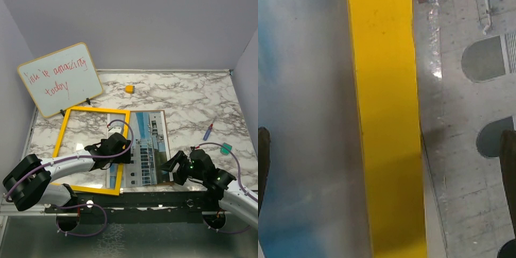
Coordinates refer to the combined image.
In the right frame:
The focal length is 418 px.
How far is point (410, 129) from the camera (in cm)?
14.7
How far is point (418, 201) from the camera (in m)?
0.154
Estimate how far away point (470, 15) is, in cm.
16.3
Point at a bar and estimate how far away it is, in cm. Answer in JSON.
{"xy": [379, 39], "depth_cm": 13.7}
